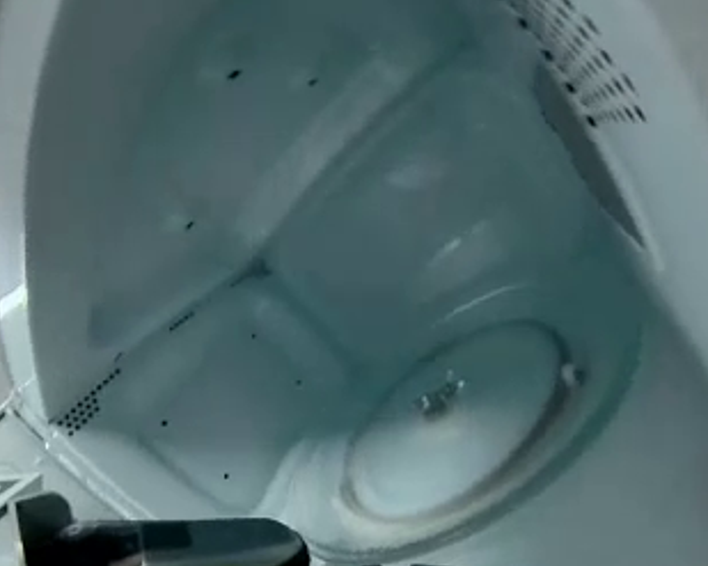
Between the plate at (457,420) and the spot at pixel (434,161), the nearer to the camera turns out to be the plate at (457,420).
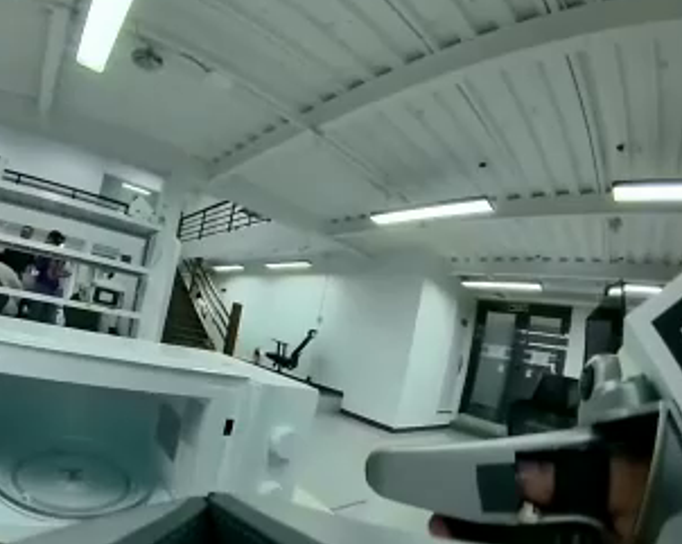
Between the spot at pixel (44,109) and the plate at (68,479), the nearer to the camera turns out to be the plate at (68,479).
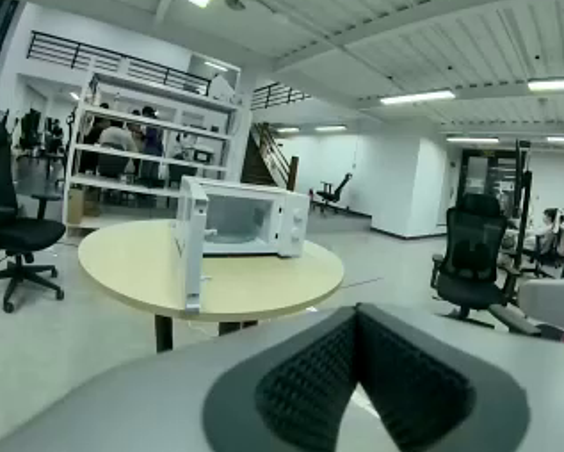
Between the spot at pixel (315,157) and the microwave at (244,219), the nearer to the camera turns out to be the microwave at (244,219).
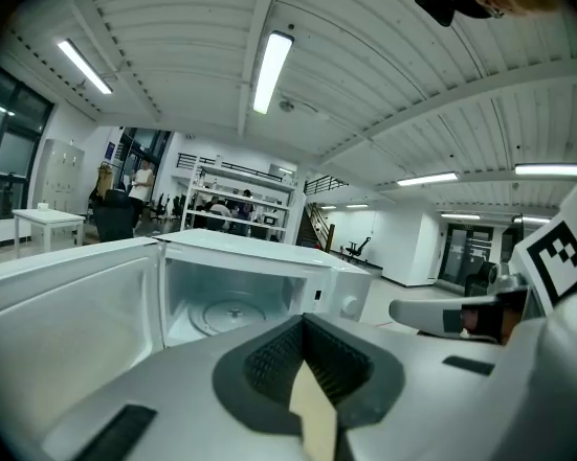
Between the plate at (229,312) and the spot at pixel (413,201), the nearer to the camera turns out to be the plate at (229,312).
